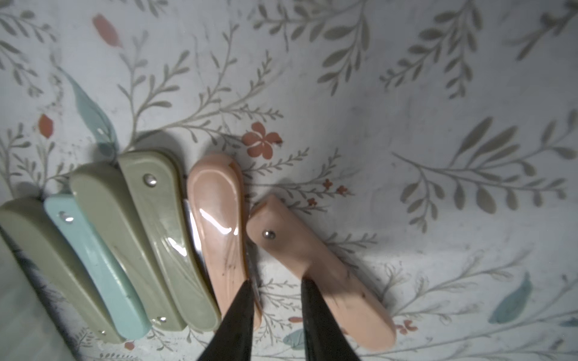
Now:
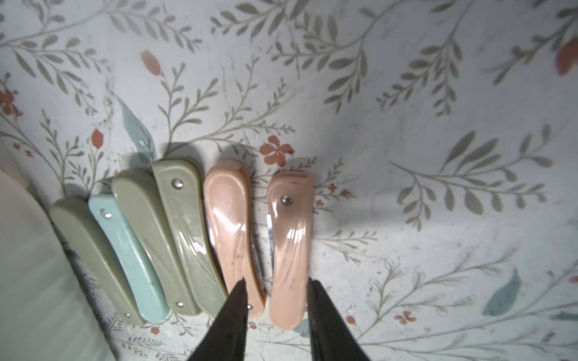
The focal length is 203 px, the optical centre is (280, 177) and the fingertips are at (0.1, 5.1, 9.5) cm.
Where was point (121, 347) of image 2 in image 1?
out of view
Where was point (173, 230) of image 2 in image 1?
[149, 235]
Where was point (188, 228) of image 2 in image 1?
[167, 233]
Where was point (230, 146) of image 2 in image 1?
[207, 134]
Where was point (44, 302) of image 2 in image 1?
out of view
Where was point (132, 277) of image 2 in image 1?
[104, 290]
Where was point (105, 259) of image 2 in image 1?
[70, 270]
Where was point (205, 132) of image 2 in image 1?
[176, 118]
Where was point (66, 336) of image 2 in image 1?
[18, 358]
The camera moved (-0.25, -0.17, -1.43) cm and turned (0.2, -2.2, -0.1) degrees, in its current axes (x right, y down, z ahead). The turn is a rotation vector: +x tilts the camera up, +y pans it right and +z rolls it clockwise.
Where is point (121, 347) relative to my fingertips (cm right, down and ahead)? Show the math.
Match in image 1: out of view, so can't triangulate
Depth by eye ≈ 18.4 cm
Right of the camera ≈ -14.4 cm
Down from the camera ≈ 14.5 cm
Offset = (right, down, depth) - fingertips = (-14.4, 14.5, 18.4) - (0.1, 5.1, 9.5) = (-14.5, 9.4, 8.9) cm
Would the fingertips close on that exact spot? no
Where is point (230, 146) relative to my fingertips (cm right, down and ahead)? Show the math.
Match in image 1: (207, 134)
Lens distortion: small
Without the rotation = (207, 134) rotated by (-0.2, 2.2, 0.1) degrees = (216, 135)
Disparity in x = 216 - 230 = -14 px
Pixels from centre = 216 - 280 = -64 px
Depth = (focal length · move right - pixels from centre · move ahead) / disparity = (203 · (-0.25) - (-64) · (-1.43)) / (-14) = (-50.75 - 91.52) / (-14) = -142.27 / (-14) = 10.2 cm
Right of the camera = (x - centre x) · depth / focal length = (230 - 280) · 10.2 / 203 = -2.5 cm
Down from the camera = (y - centre y) · depth / focal length = (146 - 177) · 10.2 / 203 = -1.6 cm
Offset = (right, down, depth) - fingertips = (-2.5, -1.6, 10.2) - (0.1, 5.1, 9.5) = (-2.6, -6.7, 0.7) cm
Would the fingertips close on that exact spot? no
